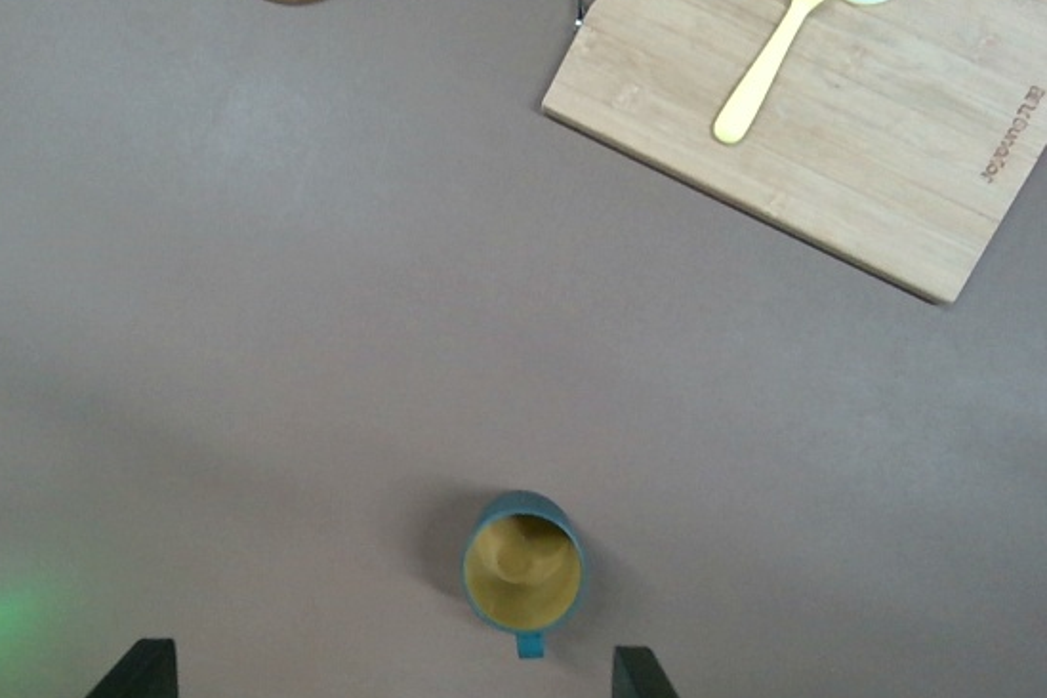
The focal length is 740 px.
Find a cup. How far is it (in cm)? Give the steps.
Location: (523, 559)
Opposite edges: (487, 621), (561, 510)
Size in pixels = √((561 − 487)² + (621 − 510)²) = 133 px
True size ≈ 9.5 cm
Depth = focal length × true size / size in pixels = 740 × 9.5 / 133 = 52.9 cm
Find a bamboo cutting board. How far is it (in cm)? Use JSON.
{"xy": [897, 140], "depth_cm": 51.9}
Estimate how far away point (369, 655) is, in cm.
59.7
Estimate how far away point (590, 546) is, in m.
0.57
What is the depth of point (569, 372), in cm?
56.9
